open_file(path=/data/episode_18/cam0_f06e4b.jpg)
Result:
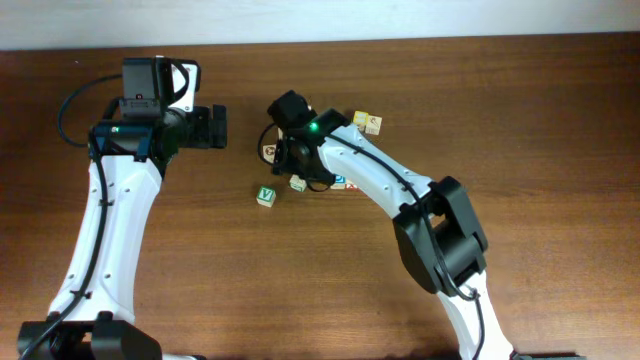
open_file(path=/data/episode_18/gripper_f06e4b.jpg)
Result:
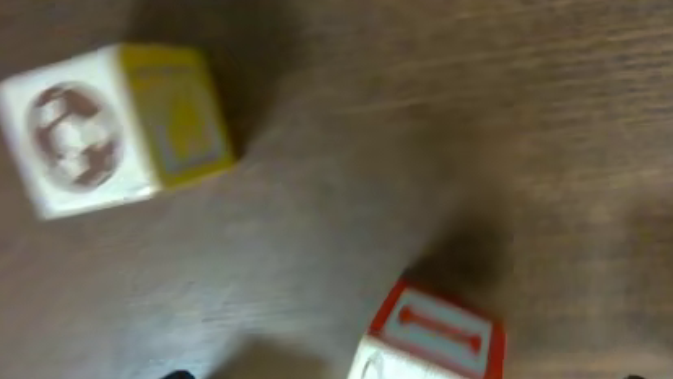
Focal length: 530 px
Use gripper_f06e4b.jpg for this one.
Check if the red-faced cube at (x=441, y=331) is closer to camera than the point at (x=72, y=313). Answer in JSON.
{"value": true}
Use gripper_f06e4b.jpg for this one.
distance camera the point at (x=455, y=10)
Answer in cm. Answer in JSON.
{"value_cm": 11.1}
